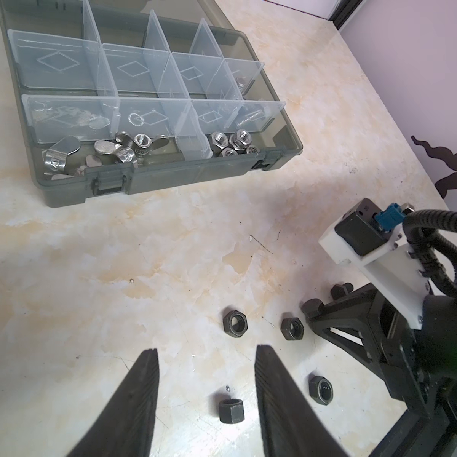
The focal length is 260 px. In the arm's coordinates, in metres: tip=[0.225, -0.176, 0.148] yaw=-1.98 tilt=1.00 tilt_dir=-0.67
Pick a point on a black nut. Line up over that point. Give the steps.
Black nut: at (235, 319)
Going straight down, the gripper lands at: (137, 362)
Offset right in the picture ~ 0.092 m
Offset up in the picture ~ 0.035 m
Picture right, in the arm's axes = (cos(yaw), sin(yaw)) = (cos(-1.98), sin(-1.98)) = (-0.398, -0.917)
Picture up, in the arm's axes = (-sin(yaw), cos(yaw)) = (0.917, -0.398)
Move = offset right * picture right + offset up * picture up = 0.092 * (-0.398, -0.917) + 0.035 * (0.917, -0.398) = (-0.005, -0.098) m
Target = tip + move = (0.225, -0.176) + (-0.005, -0.098) = (0.220, -0.274) m
Length of the move = sqrt((-0.005)**2 + (-0.098)**2) = 0.098 m
Lined up before moving (within 0.02 m)? 0.098 >= 0.02, so no
